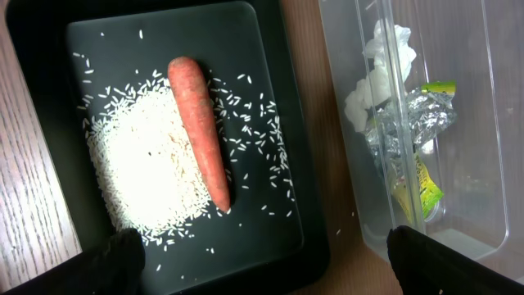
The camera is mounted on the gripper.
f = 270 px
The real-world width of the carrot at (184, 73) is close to 0.9 in.
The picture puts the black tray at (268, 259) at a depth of 10.5 in.
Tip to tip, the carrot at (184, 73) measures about 5.4 in.
